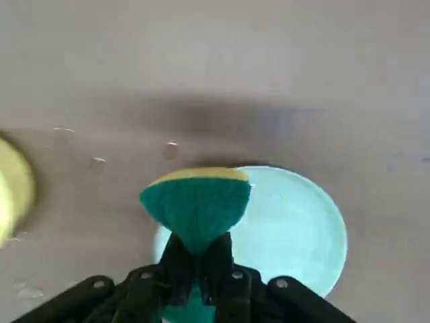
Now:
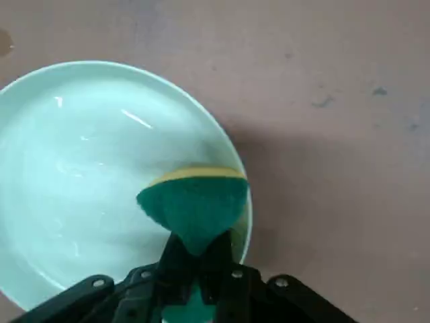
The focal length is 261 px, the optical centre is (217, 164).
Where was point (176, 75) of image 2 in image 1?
[291, 162]
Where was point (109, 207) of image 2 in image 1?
[245, 247]
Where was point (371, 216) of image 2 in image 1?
[417, 236]
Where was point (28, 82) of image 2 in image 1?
hidden
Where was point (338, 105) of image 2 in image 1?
[396, 171]
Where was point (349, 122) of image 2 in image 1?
[404, 181]
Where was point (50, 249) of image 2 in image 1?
hidden
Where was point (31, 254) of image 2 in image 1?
hidden
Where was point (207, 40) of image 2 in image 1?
[312, 139]
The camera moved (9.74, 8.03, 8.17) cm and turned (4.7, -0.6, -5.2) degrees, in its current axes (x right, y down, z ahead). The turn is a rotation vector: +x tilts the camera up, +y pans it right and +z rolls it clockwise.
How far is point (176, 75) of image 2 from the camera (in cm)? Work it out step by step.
Match in image 1: (291, 162)
Lens distortion: small
Without the rotation = (291, 162) rotated by (-4.7, 0.6, 5.2) degrees = (293, 190)
Shift in x = 293 - 176 = 117 px
Pixels from centre = 293 - 217 = 76 px
Depth = (focal length * move right - pixels from centre * move ahead) / shift = (261 * 9.74 - 76 * 8.17) / 117 = (2542.14 - 620.92) / 117 = 1921.22 / 117 = 16.4 cm
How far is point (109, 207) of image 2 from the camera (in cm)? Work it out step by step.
Match in image 1: (245, 247)
Lens distortion: small
Without the rotation = (245, 247) rotated by (-4.7, 0.6, 5.2) degrees = (240, 274)
Shift in x = 240 - 109 = 131 px
Pixels from centre = 240 - 217 = 23 px
Depth = (focal length * move right - pixels from centre * move ahead) / shift = (261 * 9.74 - 23 * 8.17) / 131 = (2542.14 - 187.91) / 131 = 2354.23 / 131 = 18.0 cm
